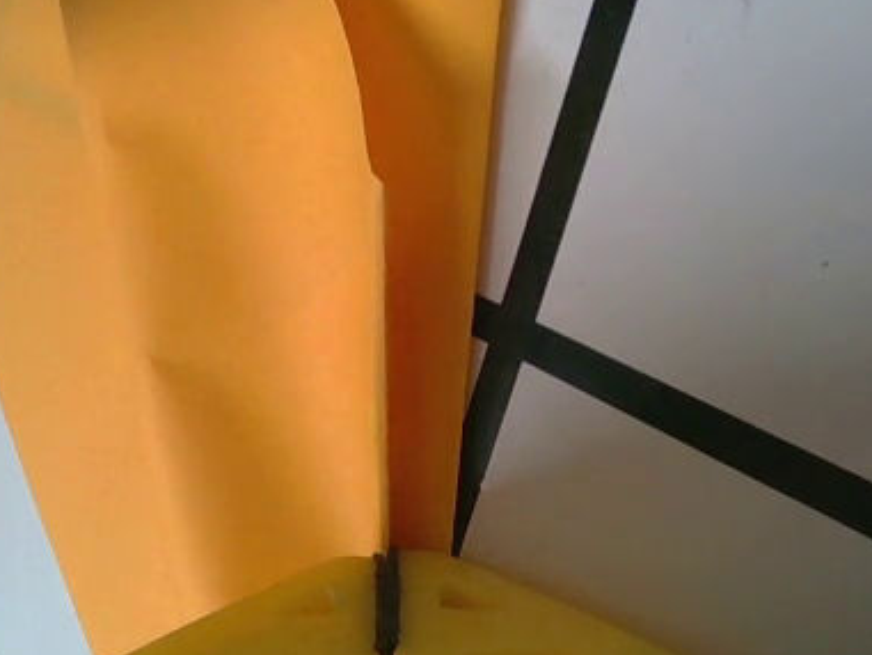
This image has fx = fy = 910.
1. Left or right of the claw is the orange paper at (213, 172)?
left
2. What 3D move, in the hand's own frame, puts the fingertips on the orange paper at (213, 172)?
left by 0.8 in, then up by 1.5 in, then forward by 1.1 in
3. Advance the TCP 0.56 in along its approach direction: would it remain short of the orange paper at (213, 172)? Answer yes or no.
yes
